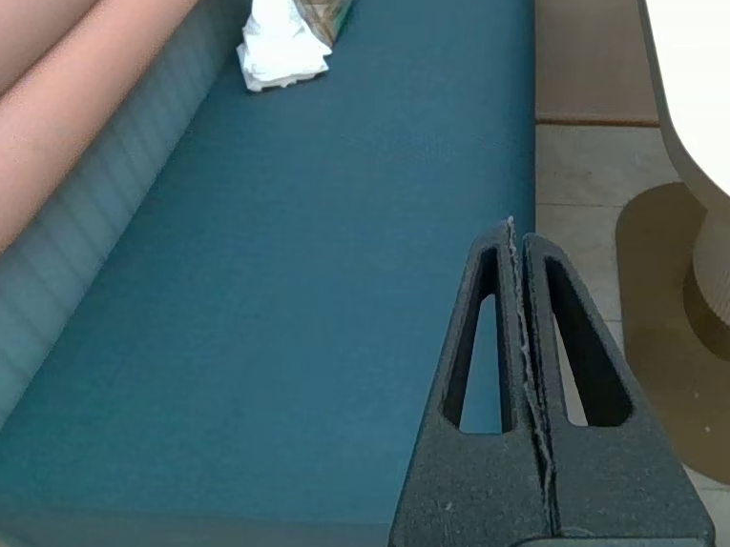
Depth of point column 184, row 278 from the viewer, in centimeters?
The camera sees point column 184, row 278 at a depth of 76 centimeters.
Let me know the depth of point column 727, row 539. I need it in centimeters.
Relative to the camera, point column 727, row 539 sits at a depth of 92 centimeters.
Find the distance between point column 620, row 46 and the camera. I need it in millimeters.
Point column 620, row 46 sits 1440 millimeters from the camera.
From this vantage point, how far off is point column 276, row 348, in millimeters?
The range from the camera to point column 276, row 348 is 668 millimeters.
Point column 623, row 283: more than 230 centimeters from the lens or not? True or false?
false
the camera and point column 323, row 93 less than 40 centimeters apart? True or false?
false
